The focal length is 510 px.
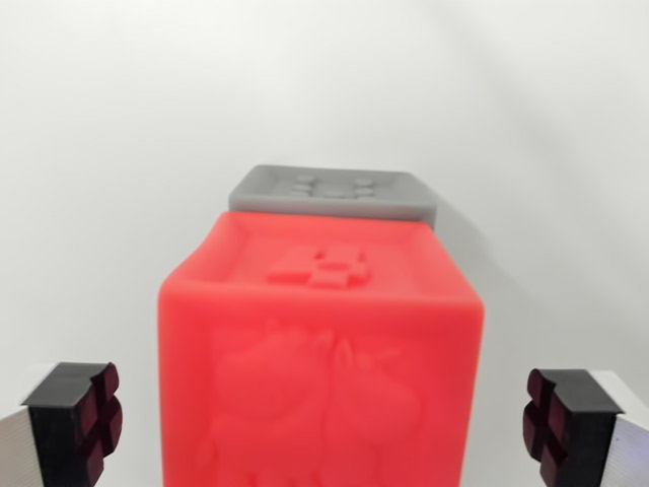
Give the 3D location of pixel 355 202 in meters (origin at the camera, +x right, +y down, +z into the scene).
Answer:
(0.006, -0.011, 0.132)

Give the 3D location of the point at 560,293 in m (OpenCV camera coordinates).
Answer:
(0.086, 0.018, 0.194)

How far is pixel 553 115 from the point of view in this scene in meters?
0.176

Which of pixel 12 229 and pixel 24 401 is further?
pixel 12 229

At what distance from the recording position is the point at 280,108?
175 millimetres

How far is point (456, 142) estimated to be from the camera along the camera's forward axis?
0.585 ft

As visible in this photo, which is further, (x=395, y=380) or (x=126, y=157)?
(x=126, y=157)

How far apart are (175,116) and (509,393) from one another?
0.164m

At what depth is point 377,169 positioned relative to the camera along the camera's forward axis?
181 mm

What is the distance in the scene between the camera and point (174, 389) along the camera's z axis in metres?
0.088

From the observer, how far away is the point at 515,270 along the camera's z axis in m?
0.191

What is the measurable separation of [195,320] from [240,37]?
116 mm

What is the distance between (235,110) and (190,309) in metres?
0.107

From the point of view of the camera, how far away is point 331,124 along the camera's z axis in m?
0.176

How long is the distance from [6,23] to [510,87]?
0.166m

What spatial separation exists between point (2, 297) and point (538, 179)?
0.201 m

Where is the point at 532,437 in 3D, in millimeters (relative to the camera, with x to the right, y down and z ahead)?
(43, 41, 111)

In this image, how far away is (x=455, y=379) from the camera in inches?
3.44

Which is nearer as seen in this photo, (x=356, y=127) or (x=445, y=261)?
(x=445, y=261)

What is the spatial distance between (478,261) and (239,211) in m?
0.099

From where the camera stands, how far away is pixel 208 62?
17.1 cm
